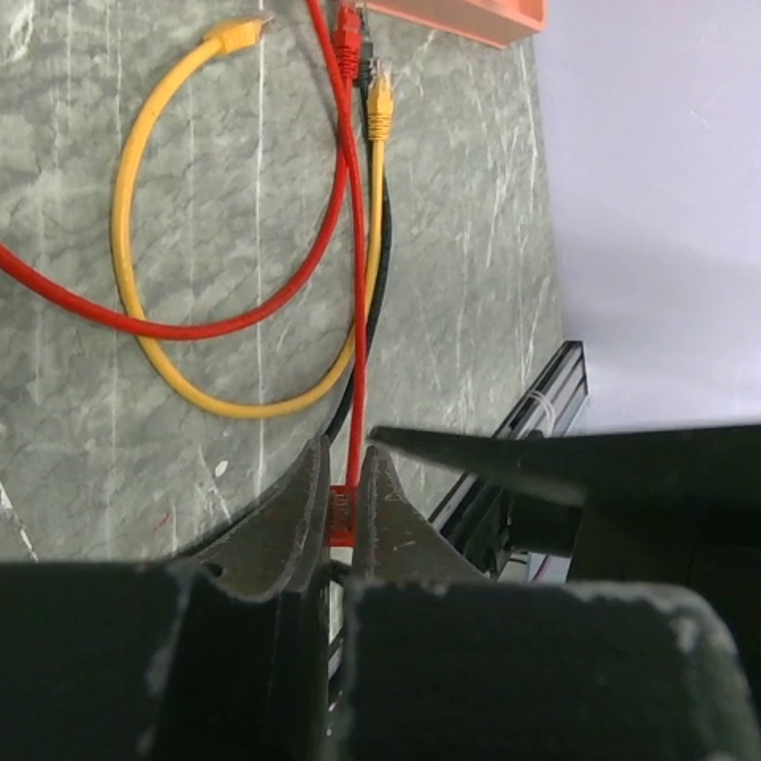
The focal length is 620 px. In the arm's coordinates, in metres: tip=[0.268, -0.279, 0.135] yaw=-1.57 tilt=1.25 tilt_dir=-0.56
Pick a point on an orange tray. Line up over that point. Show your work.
Orange tray: pixel (495, 22)
Going straight down, the gripper lands at: (64, 442)
Gap right in the image ≈ 0.290 m
Gap up in the image ≈ 0.299 m
Image right, in the arm's axes = (cos(yaw), sin(yaw)) = (cos(-1.57), sin(-1.57)) = (0.001, -1.000)
Image up, in the arm's axes = (-sin(yaw), cos(yaw)) = (1.000, 0.001)
Move = gap right × image right + gap up × image up = 0.290 × (0.001, -1.000) + 0.299 × (1.000, 0.001) = (0.299, -0.290) m
Goal = tip + move = (0.268, -0.279) + (0.299, -0.290) = (0.567, -0.569) m
Length of the move = √(0.299² + (-0.290)²) = 0.417 m
Lined up before the move (within 0.02 m)? 0.417 ≥ 0.02, so no
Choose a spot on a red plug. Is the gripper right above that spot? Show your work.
Red plug: pixel (351, 24)
Going straight down, the gripper lands at: (64, 442)
Gap right in the image ≈ 0.133 m
Gap up in the image ≈ 0.216 m
Image right, in the arm's axes = (cos(yaw), sin(yaw)) = (cos(-1.57), sin(-1.57)) = (0.001, -1.000)
Image up, in the arm's axes = (-sin(yaw), cos(yaw)) = (1.000, 0.001)
Move = gap right × image right + gap up × image up = 0.133 × (0.001, -1.000) + 0.216 × (1.000, 0.001) = (0.216, -0.133) m
Goal = tip + move = (0.268, -0.279) + (0.216, -0.133) = (0.484, -0.412) m
Length of the move = √(0.216² + (-0.133)²) = 0.254 m
Lined up (within 0.02 m)? 0.254 ≥ 0.02, so no
